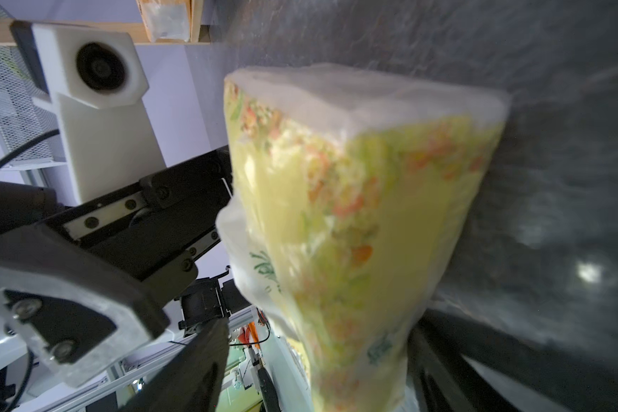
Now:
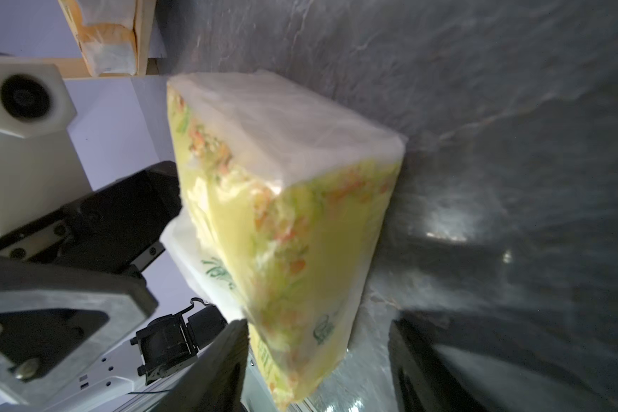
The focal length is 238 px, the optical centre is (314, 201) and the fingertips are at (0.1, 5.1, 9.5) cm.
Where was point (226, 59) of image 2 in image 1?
[279, 12]
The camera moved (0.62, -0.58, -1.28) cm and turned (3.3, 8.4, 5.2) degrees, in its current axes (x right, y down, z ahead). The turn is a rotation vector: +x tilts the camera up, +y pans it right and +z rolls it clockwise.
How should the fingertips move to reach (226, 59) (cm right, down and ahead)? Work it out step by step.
Same point in image 1: (279, 12)
Lens distortion: small
Without the rotation = (279, 12) rotated by (-3.3, -8.4, -5.2) degrees = (228, 32)
Parallax in y = 32 - 59 = -27 px
Pixels from centre = 32 - 201 = -169 px
Depth = (focal length × move down - pixels from centre × move ahead) / parallax = (238 × (-0.58) - (-169) × (-1.28)) / (-27) = (-138.04 - 216.32) / (-27) = -354.36 / (-27) = 13.1 cm
Right of the camera ≈ -4.9 cm
Down from the camera ≈ -7.2 cm
From the fingertips = (right, down, depth) - fingertips = (-4.9, -7.2, 13.1) - (0.1, 5.1, 9.5) = (-5.0, -12.3, 3.6) cm
Between the fingers? no
